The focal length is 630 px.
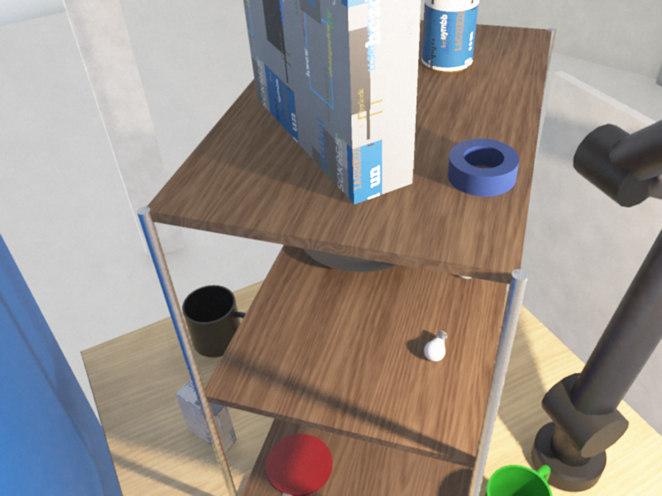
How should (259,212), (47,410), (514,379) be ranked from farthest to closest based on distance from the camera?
(514,379) > (47,410) > (259,212)

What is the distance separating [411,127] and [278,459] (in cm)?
57.8

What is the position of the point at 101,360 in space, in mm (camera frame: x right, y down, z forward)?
(-382, 188, 1051)

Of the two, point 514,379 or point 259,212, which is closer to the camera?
point 259,212

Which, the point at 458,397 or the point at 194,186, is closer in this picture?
the point at 194,186

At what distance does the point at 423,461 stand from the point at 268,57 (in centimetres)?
59.2

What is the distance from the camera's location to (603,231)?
1.27m

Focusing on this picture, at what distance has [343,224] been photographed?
0.48 m

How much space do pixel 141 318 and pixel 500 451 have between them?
1674 millimetres

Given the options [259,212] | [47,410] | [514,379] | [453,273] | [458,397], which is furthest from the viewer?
[514,379]

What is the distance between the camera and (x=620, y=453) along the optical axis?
2.895 ft

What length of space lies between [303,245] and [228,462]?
53.9cm

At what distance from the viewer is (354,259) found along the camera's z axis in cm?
81.4

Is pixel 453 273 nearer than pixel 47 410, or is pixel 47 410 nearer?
pixel 453 273

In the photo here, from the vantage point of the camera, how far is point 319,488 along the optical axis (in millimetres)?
852

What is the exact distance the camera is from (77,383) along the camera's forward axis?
1.10 m

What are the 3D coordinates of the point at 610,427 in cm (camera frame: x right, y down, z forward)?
(33.5, 21.6, 75.7)

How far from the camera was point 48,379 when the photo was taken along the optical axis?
2.679 feet

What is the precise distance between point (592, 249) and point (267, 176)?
98.4 cm

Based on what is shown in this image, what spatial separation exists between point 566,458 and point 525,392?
0.15m

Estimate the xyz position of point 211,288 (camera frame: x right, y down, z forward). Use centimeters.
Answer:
(-20.0, 6.7, 105.3)

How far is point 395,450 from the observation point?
0.89m

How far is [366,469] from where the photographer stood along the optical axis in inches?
34.32
